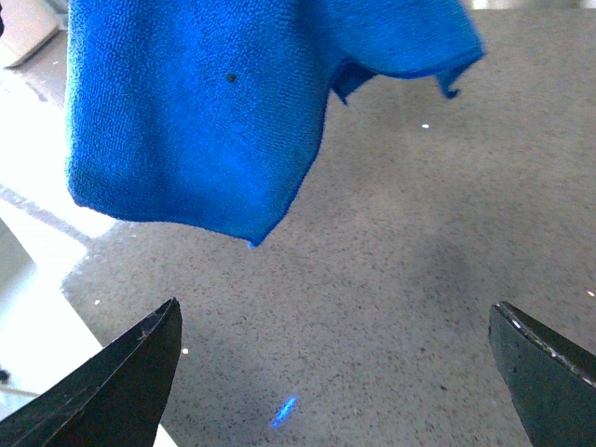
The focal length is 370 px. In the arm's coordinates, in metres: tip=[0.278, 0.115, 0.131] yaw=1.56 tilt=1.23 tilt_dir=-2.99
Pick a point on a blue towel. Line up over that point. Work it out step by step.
Blue towel: at (197, 97)
Going straight down, the gripper lands at: (433, 441)
Error right in the image ≈ -0.064 m
Error up in the image ≈ 0.129 m
Image right, in the arm's axes = (cos(yaw), sin(yaw)) = (cos(1.56), sin(1.56)) = (0.011, 1.000)
Image up, in the arm's axes = (-sin(yaw), cos(yaw)) = (-1.000, 0.011)
Move = error right × image right + error up × image up = -0.064 × (0.011, 1.000) + 0.129 × (-1.000, 0.011) = (-0.130, -0.063) m
Target = tip + move = (0.278, 0.115) + (-0.130, -0.063) = (0.148, 0.052) m
Length of the move = √((-0.130)² + (-0.063)²) = 0.144 m
Lined up to begin with (within 0.02 m)? 0.144 ≥ 0.02, so no
